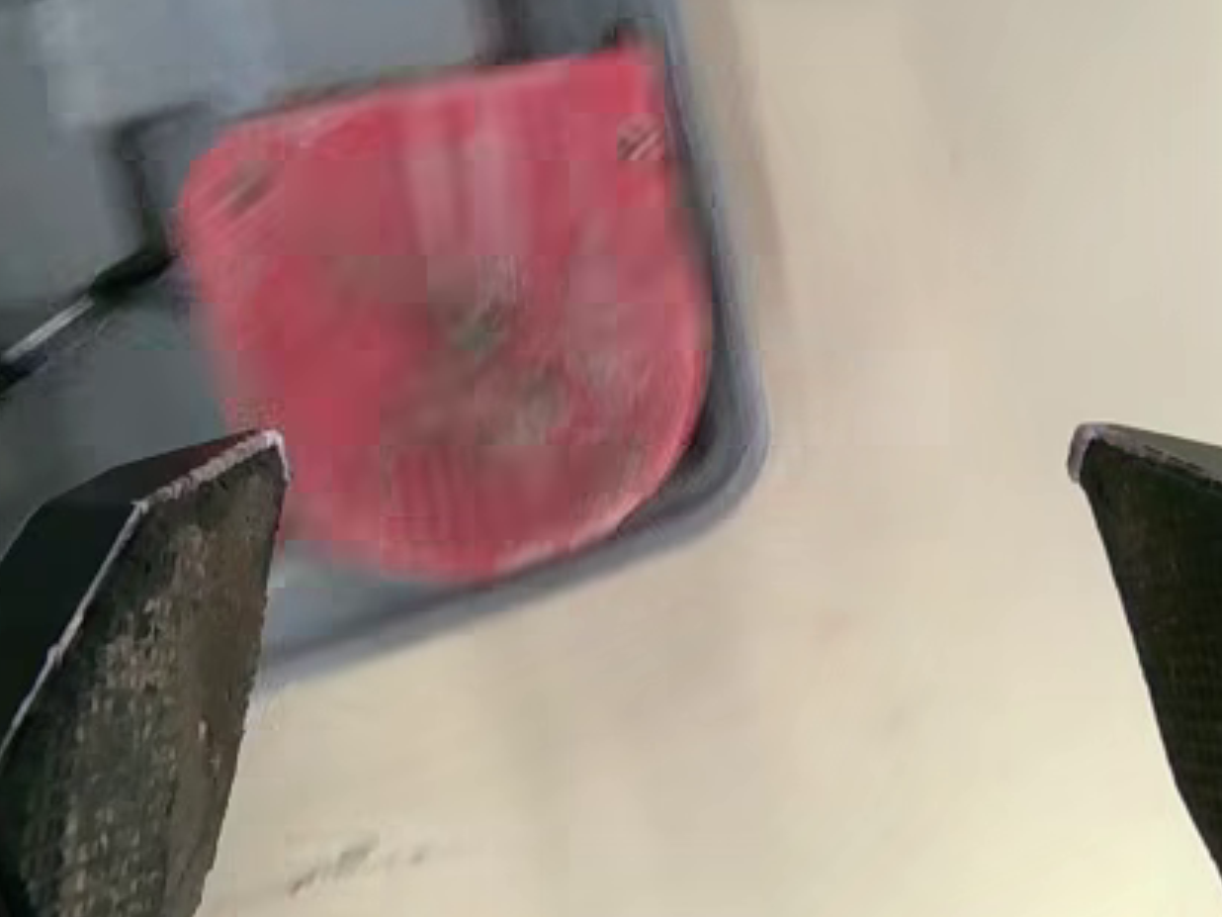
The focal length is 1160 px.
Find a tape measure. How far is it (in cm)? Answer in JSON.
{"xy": [467, 354], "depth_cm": 13.9}
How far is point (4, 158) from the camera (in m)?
0.14
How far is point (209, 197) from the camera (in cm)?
12.9
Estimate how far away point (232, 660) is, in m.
0.09
